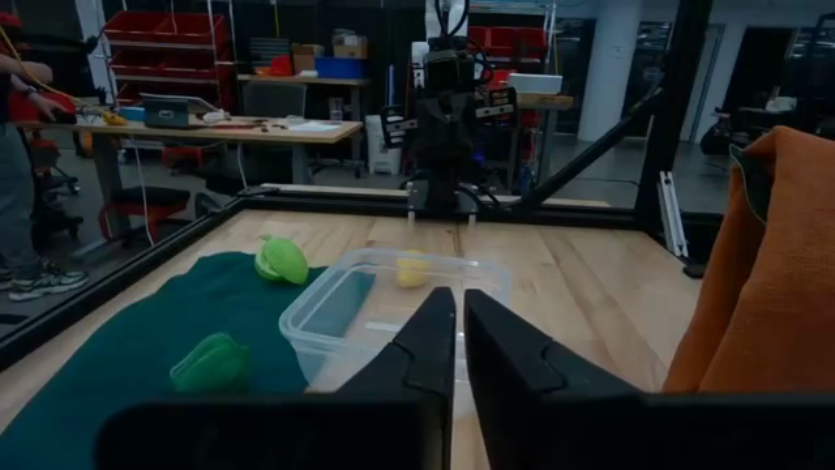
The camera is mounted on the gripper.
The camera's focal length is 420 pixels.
Q1. For a two-finger grasp, how wide is the light green toy at (279, 259)? Tell me briefly.
A1. 0.061m or so.

Q2. depth from camera for the light green toy at (279, 259)
Tell me briefly.
A2. Roughly 0.501m.

Q3. Measure the straight-line distance from the green toy vegetable at (213, 371) to the light green toy at (279, 259). Tell me briefly.
A3. 0.202m

